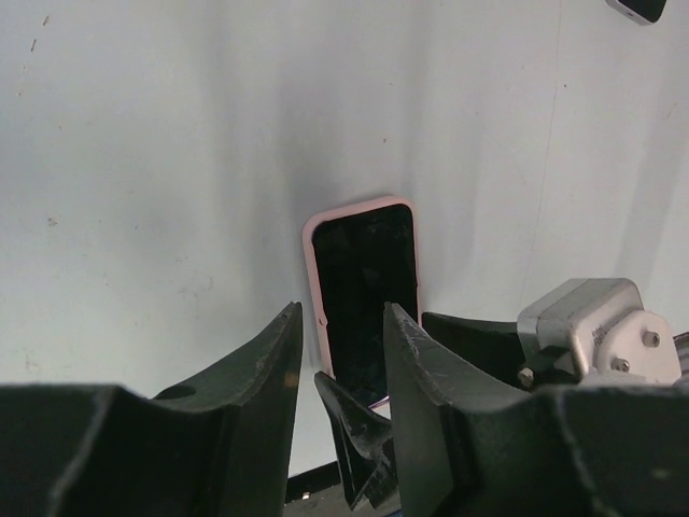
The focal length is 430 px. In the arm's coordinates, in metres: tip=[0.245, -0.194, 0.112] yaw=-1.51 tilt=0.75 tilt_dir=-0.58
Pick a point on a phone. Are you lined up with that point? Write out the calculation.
Phone: pixel (360, 247)
Spot straight below the gripper: (252, 239)
Error right in the image ≈ 0.063 m
Error up in the image ≈ -0.011 m
Image right, in the arm's axes = (cos(yaw), sin(yaw)) = (cos(-1.51), sin(-1.51)) = (0.061, -0.998)
Image up, in the arm's axes = (-sin(yaw), cos(yaw)) = (0.998, 0.061)
Move = error right * image right + error up * image up = 0.063 * (0.061, -0.998) + (-0.011) * (0.998, 0.061) = (-0.007, -0.064) m
Target = tip + move = (0.245, -0.194) + (-0.007, -0.064) = (0.238, -0.258) m
Length of the move = sqrt((-0.007)^2 + (-0.064)^2) = 0.064 m
Lined up (within 0.02 m)? 0.064 >= 0.02, so no
